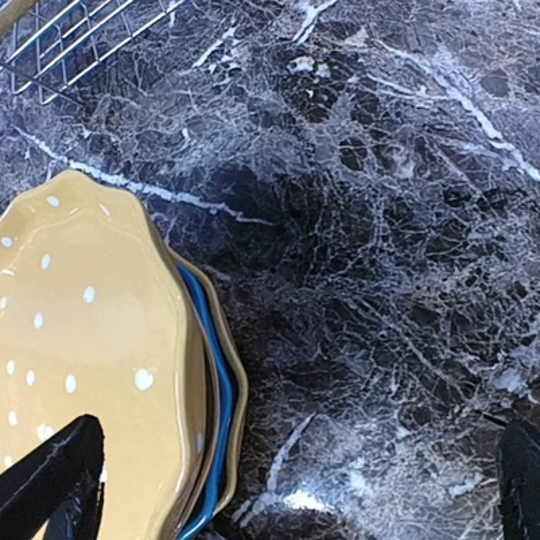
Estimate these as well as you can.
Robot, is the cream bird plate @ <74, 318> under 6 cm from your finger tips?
no
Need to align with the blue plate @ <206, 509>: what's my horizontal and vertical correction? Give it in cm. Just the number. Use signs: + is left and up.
(+3.8, -8.5)
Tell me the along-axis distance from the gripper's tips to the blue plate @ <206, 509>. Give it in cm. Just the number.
2.9
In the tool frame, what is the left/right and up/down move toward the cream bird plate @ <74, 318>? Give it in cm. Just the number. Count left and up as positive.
(+10.1, -3.3)
